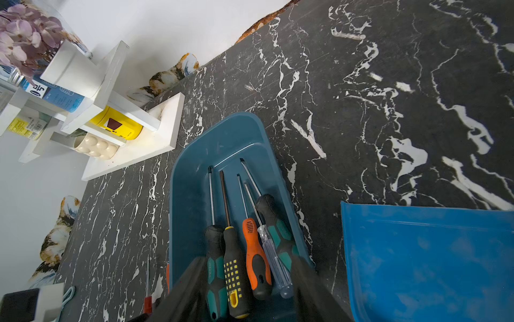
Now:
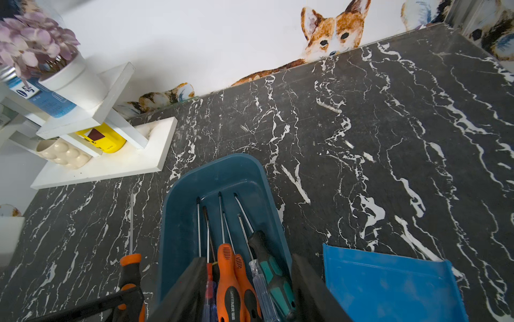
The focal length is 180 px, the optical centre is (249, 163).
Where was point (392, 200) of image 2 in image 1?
[439, 137]
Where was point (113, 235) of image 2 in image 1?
[142, 213]
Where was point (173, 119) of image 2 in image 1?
[180, 95]
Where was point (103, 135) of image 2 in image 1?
[120, 123]
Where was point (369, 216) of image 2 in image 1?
[404, 162]
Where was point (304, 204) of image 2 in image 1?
[318, 160]
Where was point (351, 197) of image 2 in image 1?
[379, 143]
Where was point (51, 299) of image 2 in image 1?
[106, 268]
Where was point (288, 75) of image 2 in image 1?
[296, 11]
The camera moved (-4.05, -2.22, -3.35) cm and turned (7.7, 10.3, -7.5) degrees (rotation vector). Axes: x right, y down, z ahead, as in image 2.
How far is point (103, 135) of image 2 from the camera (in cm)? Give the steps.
Match in image 1: (120, 123)
Lens distortion: small
Corrected for the turn = (120, 123) rotated by (-7.7, -10.3, 7.5) degrees = (74, 123)
Parallax in x = 74 - 103 = -29 px
Pixels from centre = 74 - 249 = -175 px
Depth = (focal length · move right - pixels from centre · move ahead) / parallax = (180 · (-4.05) - (-175) · (-3.35)) / (-29) = (-729 - 586.25) / (-29) = -1315.25 / (-29) = 45.4 cm
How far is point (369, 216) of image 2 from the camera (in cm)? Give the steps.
Match in image 1: (404, 162)
Lens distortion: small
Corrected for the turn = (404, 162) rotated by (-7.7, -10.3, 7.5) degrees = (354, 201)
Parallax in x = 354 - 369 = -15 px
Pixels from centre = 354 - 249 = 105 px
Depth = (focal length · move right - pixels from centre · move ahead) / parallax = (180 · (-4.05) - 105 · (-3.35)) / (-15) = (-729 - (-351.75)) / (-15) = -377.25 / (-15) = 25.1 cm
